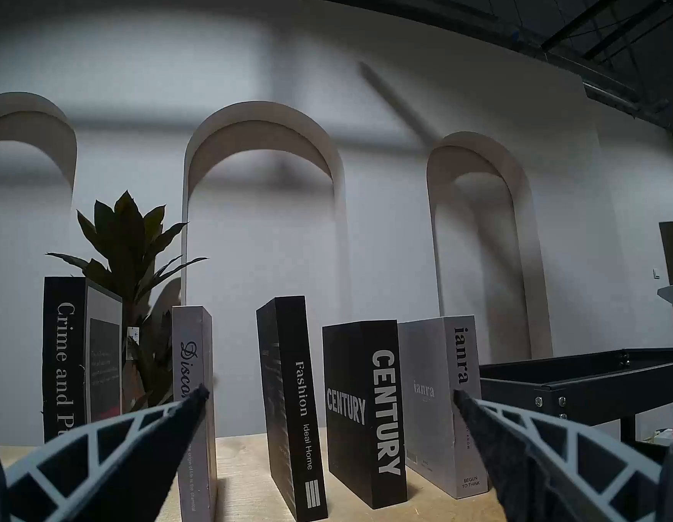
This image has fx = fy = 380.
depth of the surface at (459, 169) 2472 millimeters
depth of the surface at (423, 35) 2400 millimeters
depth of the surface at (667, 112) 3530 millimeters
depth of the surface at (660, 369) 474 millimeters
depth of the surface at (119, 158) 1659 millimeters
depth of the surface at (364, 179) 2011 millimeters
